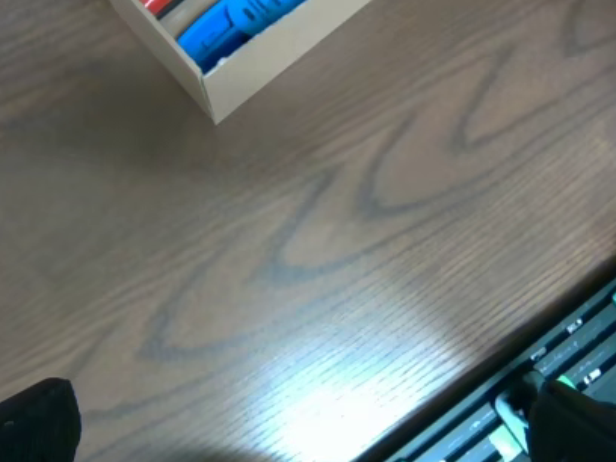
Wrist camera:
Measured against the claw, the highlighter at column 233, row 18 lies left.
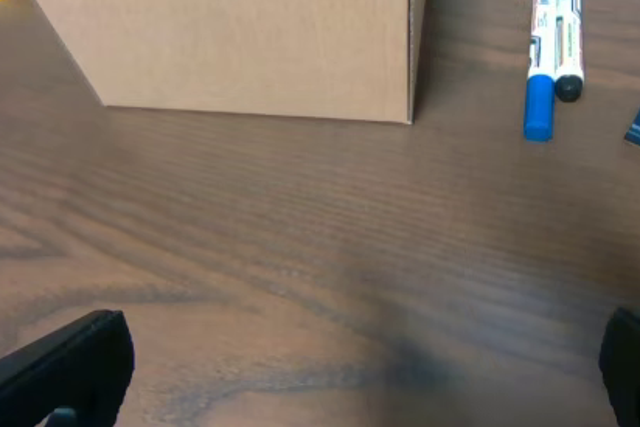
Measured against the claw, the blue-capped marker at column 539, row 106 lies right.
